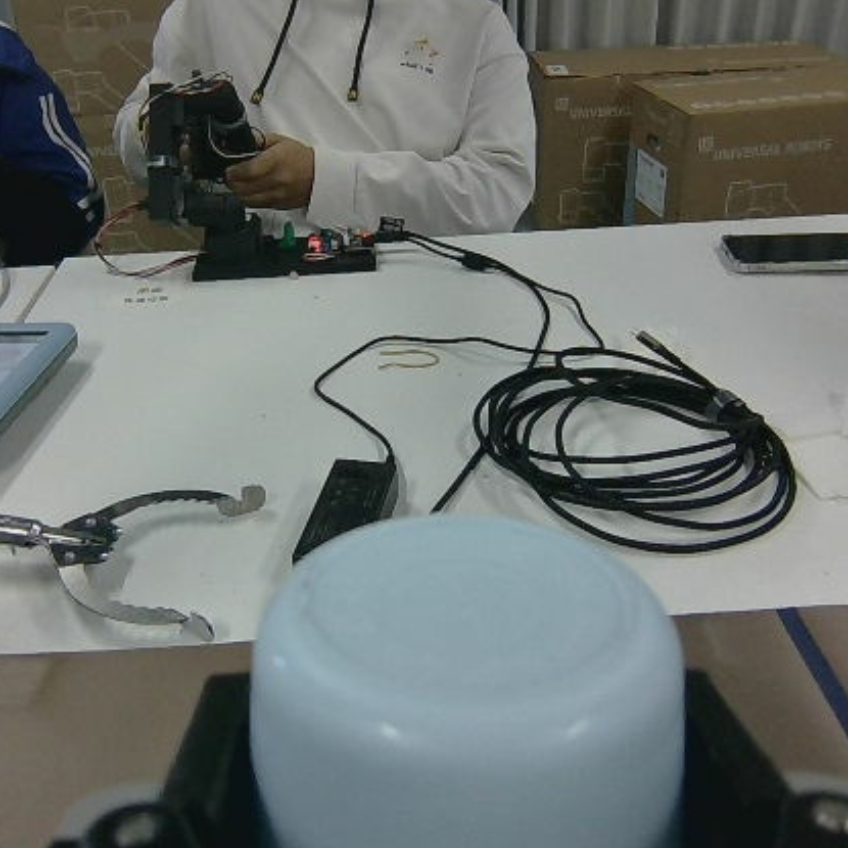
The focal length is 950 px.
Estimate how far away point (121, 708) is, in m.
0.427
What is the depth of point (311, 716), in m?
0.112
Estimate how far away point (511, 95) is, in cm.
132.4
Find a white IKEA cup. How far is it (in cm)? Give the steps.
Location: (468, 681)
Edge pixels: (252, 690), (683, 690)
Size in the image = 683 − 252 = 431 px
Physical size ≈ 5.4 cm
Distance = focal length × physical size ÷ size in the image = 950 × 5.4 ÷ 431 = 11.9 cm
